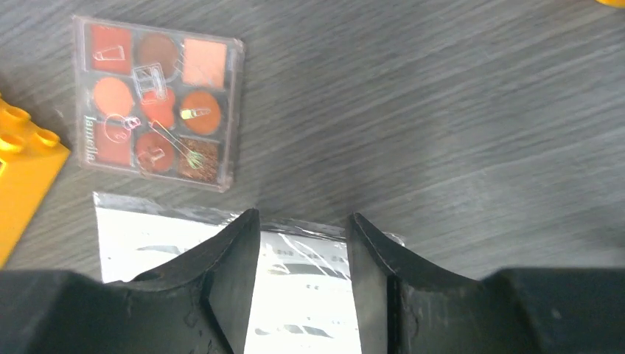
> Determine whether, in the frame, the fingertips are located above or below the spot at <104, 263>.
above
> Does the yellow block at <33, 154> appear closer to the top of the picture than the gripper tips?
yes
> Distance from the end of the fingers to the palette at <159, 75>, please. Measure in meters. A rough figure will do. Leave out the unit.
0.09
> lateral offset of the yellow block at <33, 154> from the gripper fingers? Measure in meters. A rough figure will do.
0.12 to the left
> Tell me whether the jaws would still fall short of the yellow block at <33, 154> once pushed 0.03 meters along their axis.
no
